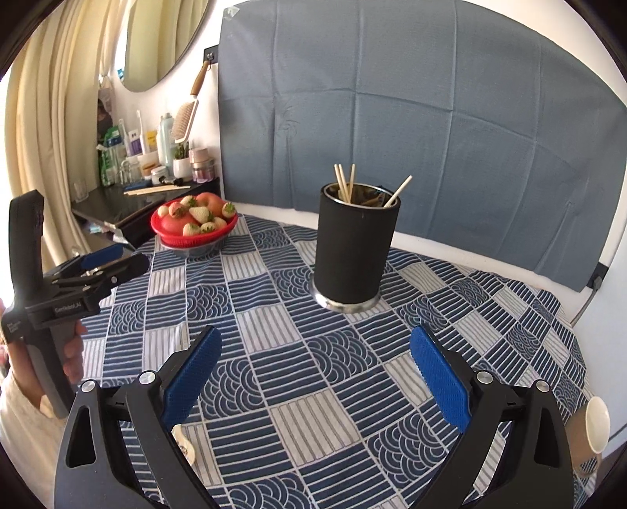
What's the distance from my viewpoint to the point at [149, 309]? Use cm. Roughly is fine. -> 31 cm
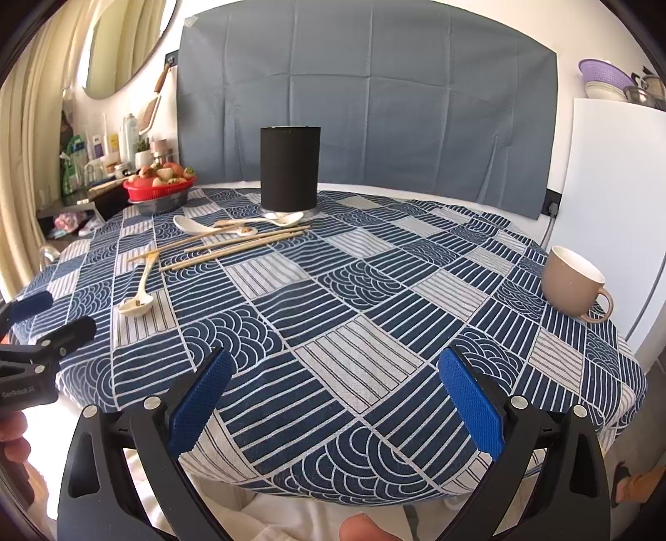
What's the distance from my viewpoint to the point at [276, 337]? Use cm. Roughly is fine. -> 20 cm
